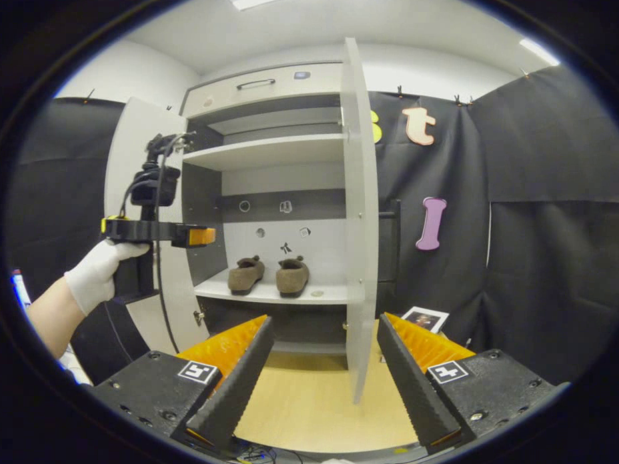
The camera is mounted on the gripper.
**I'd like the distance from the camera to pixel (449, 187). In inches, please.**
36.0 inches

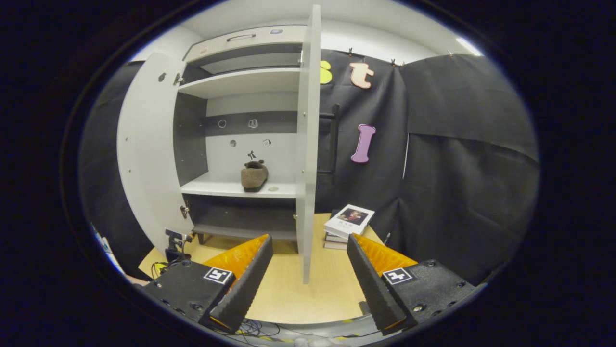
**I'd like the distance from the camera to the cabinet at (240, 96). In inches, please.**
24.5 inches

